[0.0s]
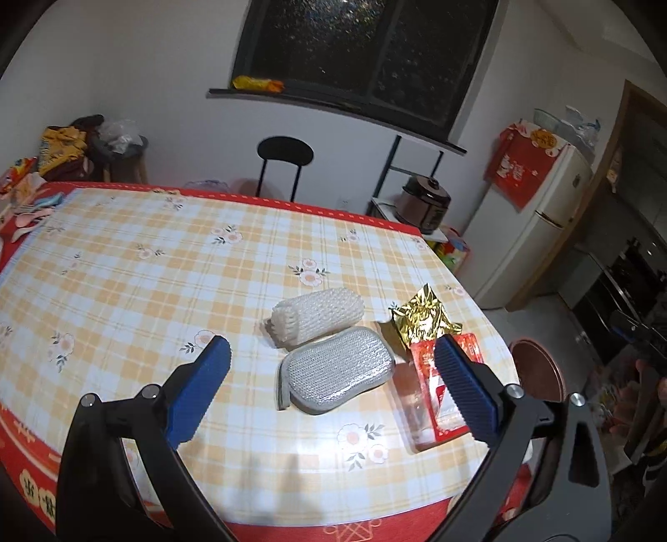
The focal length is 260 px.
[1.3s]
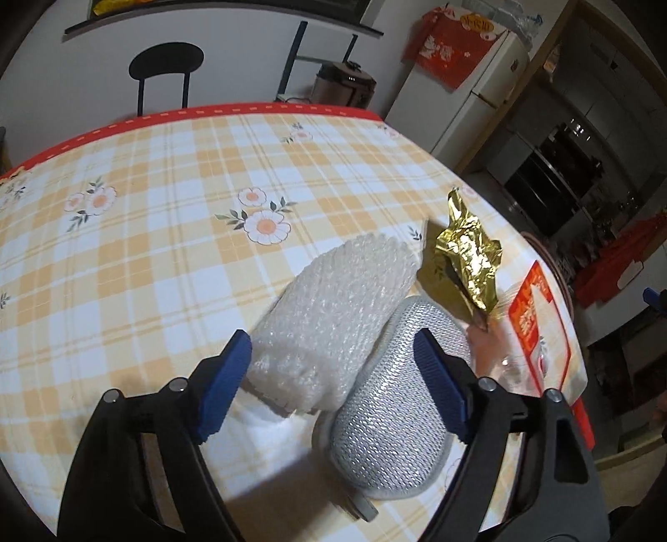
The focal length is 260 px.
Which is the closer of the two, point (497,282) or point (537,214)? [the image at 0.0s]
point (537,214)

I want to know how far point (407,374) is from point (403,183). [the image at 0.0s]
1.44m

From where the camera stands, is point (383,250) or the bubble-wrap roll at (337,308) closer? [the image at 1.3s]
the bubble-wrap roll at (337,308)

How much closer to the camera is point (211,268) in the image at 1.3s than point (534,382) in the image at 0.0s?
0.34m

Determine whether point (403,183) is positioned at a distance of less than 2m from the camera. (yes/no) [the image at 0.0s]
yes

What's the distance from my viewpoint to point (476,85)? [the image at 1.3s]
0.99m

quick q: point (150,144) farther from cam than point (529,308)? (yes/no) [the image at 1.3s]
yes

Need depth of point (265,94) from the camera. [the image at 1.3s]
1.07m

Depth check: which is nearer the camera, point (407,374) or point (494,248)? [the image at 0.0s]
point (407,374)

